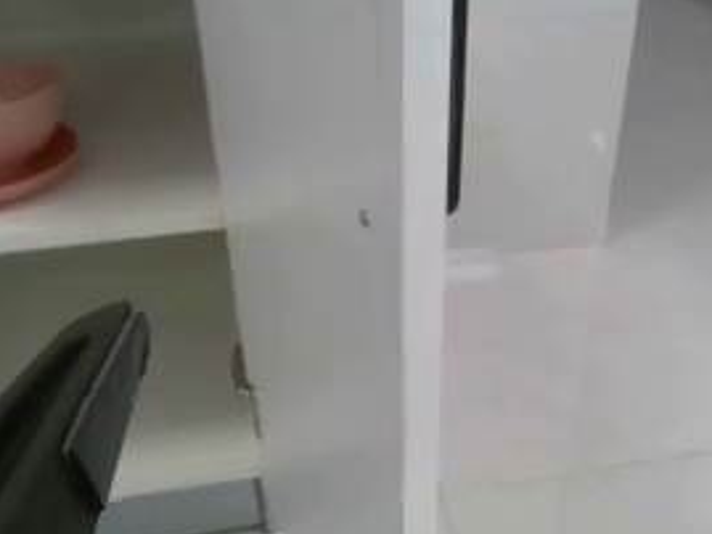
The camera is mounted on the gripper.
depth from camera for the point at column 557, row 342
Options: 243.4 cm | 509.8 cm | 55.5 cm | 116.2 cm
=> 116.2 cm
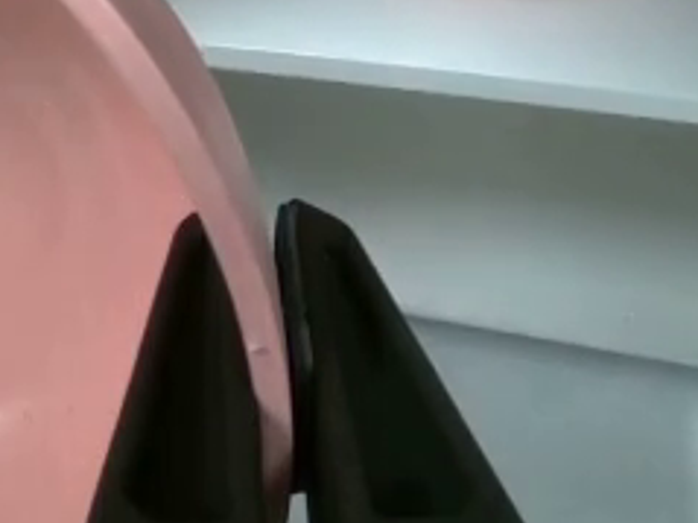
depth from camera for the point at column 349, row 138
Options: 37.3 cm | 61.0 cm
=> 61.0 cm
